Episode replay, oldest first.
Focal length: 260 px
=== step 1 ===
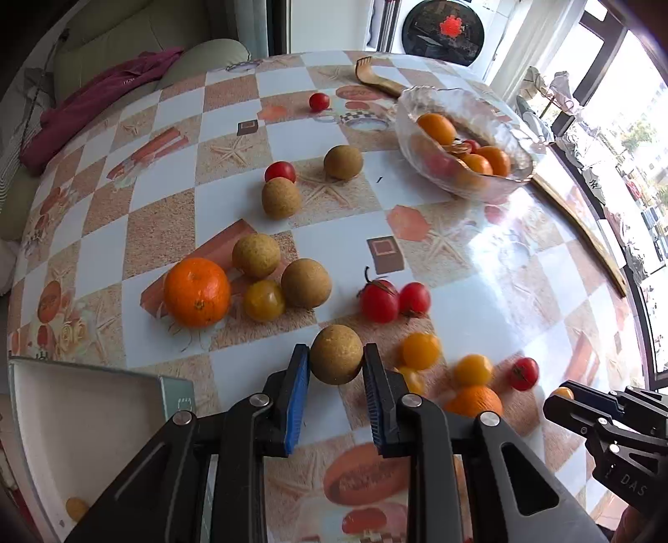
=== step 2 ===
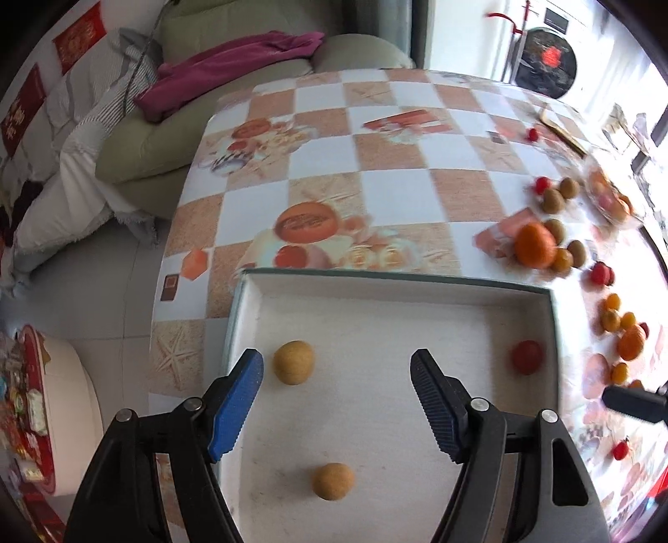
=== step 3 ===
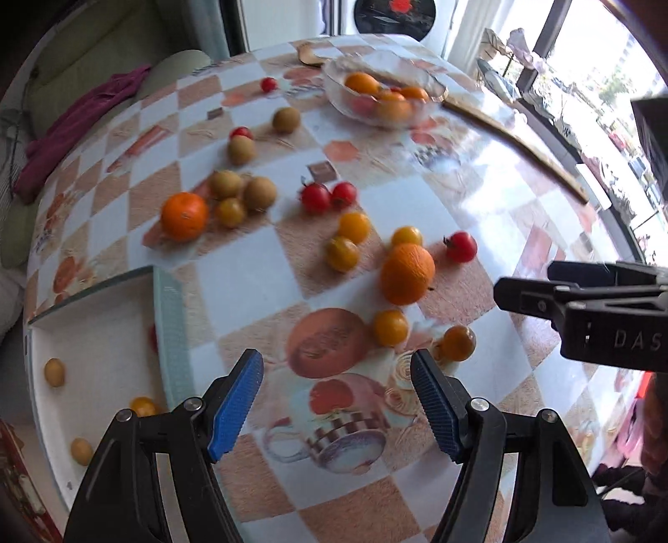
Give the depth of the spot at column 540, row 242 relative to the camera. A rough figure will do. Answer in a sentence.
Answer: The spot at column 540, row 242 lies at roughly 186 millimeters from the camera.
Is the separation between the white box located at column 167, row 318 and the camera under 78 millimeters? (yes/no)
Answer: No.
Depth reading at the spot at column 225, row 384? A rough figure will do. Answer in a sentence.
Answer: Looking through the camera, the spot at column 225, row 384 is about 84 millimeters away.
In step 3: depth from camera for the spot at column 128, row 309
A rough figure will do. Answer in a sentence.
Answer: The spot at column 128, row 309 lies at roughly 151 millimeters from the camera.
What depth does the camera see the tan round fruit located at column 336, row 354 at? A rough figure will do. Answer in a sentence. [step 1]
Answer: The depth of the tan round fruit located at column 336, row 354 is 106 millimeters.
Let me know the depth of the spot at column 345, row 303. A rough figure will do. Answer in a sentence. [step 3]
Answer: The picture puts the spot at column 345, row 303 at a depth of 163 millimeters.
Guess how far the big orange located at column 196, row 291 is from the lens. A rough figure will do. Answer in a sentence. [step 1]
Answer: The estimated depth of the big orange located at column 196, row 291 from the camera is 112 millimeters.
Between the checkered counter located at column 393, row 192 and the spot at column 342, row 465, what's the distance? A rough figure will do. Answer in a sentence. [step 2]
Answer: The 3D distance between the checkered counter located at column 393, row 192 and the spot at column 342, row 465 comes to 205 millimeters.
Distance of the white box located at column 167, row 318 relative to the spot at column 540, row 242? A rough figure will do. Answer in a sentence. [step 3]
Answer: The spot at column 540, row 242 and the white box located at column 167, row 318 sit about 304 millimeters from each other.
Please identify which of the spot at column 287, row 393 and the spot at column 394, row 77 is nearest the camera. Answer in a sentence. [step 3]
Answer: Between the spot at column 287, row 393 and the spot at column 394, row 77, the one more in the foreground is the spot at column 287, row 393.
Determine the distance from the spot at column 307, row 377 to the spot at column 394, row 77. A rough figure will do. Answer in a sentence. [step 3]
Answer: The straight-line distance between the spot at column 307, row 377 and the spot at column 394, row 77 is 332 millimeters.
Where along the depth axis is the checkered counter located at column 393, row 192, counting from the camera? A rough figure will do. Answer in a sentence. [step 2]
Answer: The checkered counter located at column 393, row 192 sits 206 millimeters from the camera.
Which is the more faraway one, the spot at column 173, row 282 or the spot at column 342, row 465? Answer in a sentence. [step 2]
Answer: Of the spot at column 173, row 282 and the spot at column 342, row 465, the one sitting further away is the spot at column 173, row 282.
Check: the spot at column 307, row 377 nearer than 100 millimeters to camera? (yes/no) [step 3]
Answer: No.
